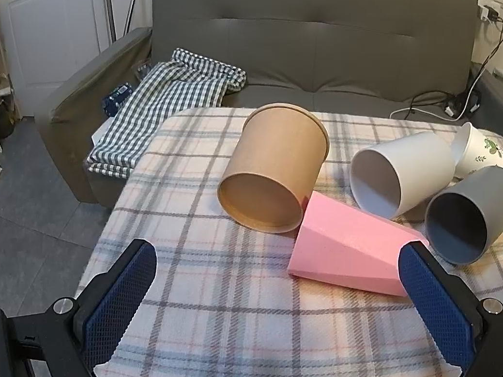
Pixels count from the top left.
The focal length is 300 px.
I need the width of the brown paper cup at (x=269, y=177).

It's about 2.8 inches across.

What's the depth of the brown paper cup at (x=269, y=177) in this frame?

Somewhere near 8.5 inches.

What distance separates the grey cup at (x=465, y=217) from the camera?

It's about 10.3 inches away.

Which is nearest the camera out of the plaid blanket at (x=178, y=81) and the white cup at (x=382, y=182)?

The white cup, by the look of it.

